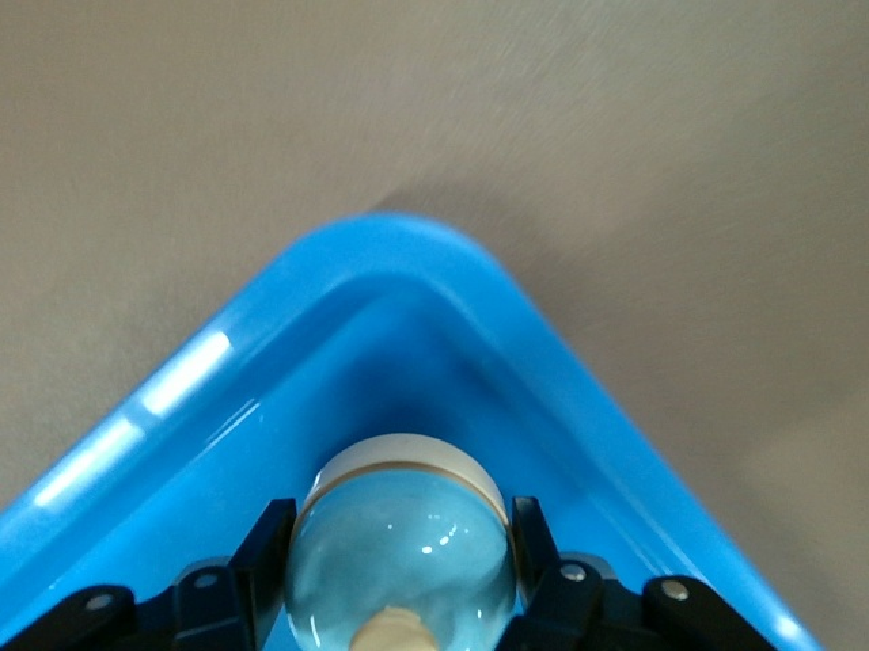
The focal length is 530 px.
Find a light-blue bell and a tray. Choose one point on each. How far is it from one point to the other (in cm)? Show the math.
Light-blue bell: pixel (401, 571), depth ≈ 11.6 cm
Tray: pixel (204, 365), depth ≈ 12.6 cm
Difference across the image ≈ 6.6 cm
Depth difference = 12.6 - 11.6 = 1.0 cm
Total distance = sqrt(difference across the image^2 + depth difference^2) = sqrt(6.6^2 + 1.0^2) = 6.7 cm
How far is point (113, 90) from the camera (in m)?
0.144
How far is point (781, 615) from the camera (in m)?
0.147
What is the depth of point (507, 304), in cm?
12.6
